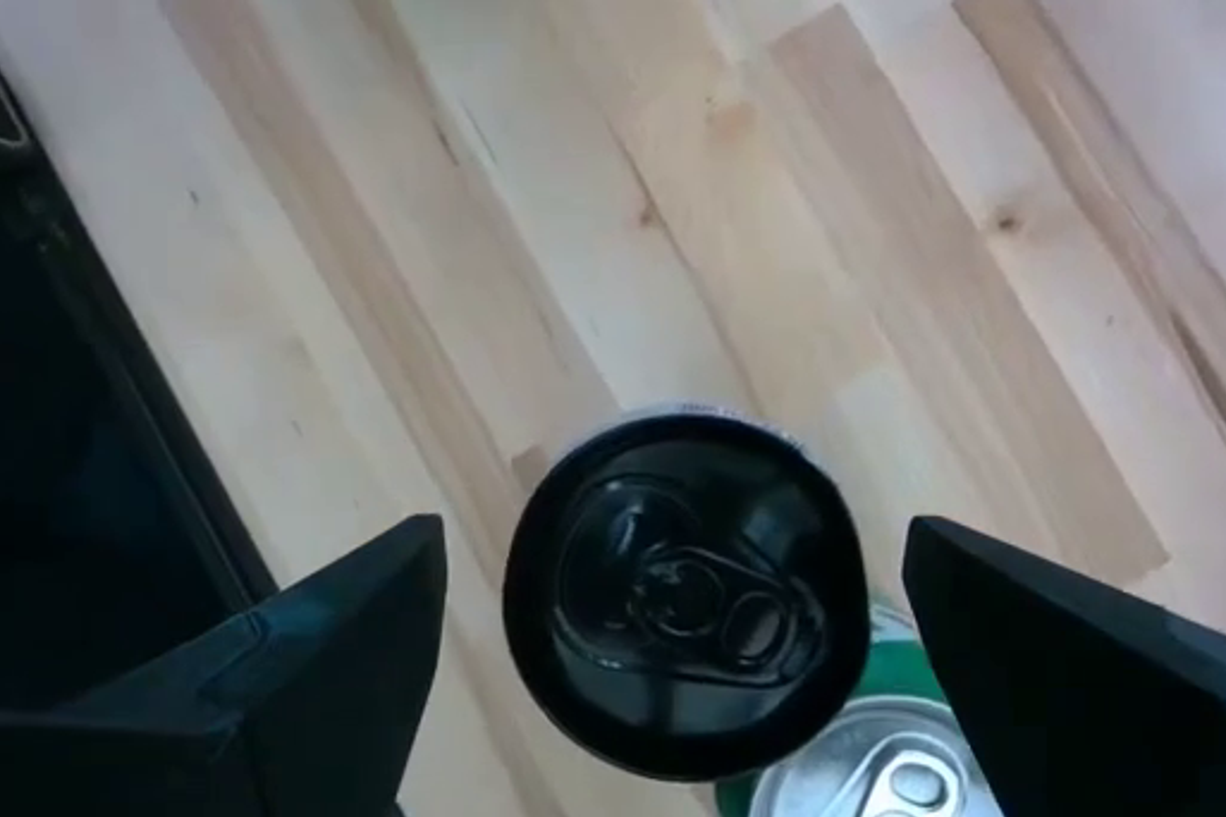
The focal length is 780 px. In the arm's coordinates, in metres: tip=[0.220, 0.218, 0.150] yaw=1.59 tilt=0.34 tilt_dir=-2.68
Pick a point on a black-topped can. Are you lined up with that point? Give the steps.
Black-topped can: pixel (687, 593)
Going straight down, the gripper lands at: (702, 546)
Error right in the picture ≈ -0.002 m
Error up in the picture ≈ -0.007 m
Picture right, in the arm's axes = (cos(yaw), sin(yaw)) = (cos(1.59), sin(1.59)) = (-0.019, 1.000)
Picture up, in the arm's axes = (-sin(yaw), cos(yaw)) = (-1.000, -0.019)
Move = error right × picture right + error up × picture up = -0.002 × (-0.019, 1.000) + (-0.007) × (-1.000, -0.019) = (0.007, -0.002) m
Target = tip + move = (0.220, 0.218) + (0.007, -0.002) = (0.227, 0.216) m
Length of the move = √(0.007² + (-0.002)²) = 0.007 m
Lined up (within 0.02 m)? 0.007 < 0.02, so yes
